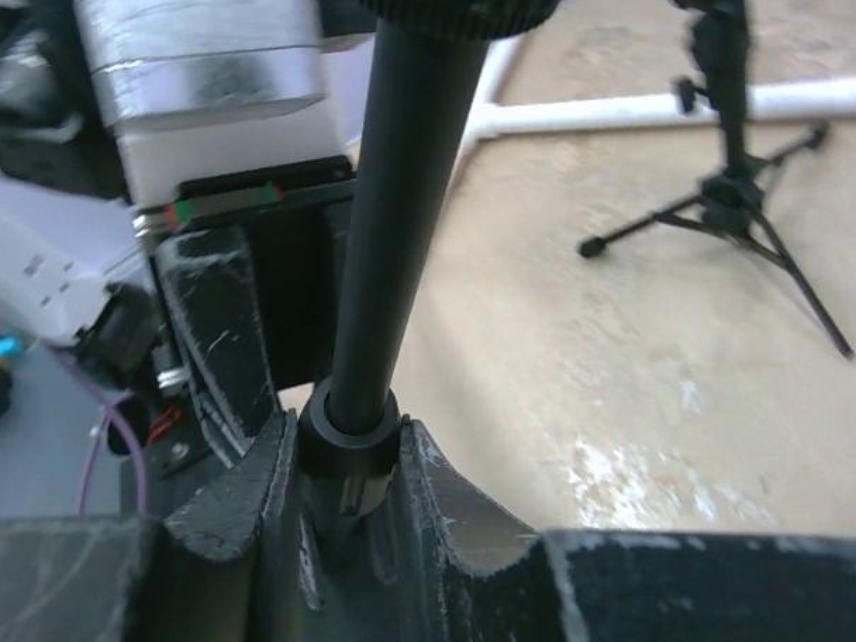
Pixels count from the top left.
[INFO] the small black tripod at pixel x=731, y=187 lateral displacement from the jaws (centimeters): right: 23.6
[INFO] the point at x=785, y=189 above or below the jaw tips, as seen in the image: above
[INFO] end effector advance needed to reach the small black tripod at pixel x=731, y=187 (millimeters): 242
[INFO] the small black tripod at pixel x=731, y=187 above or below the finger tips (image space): above
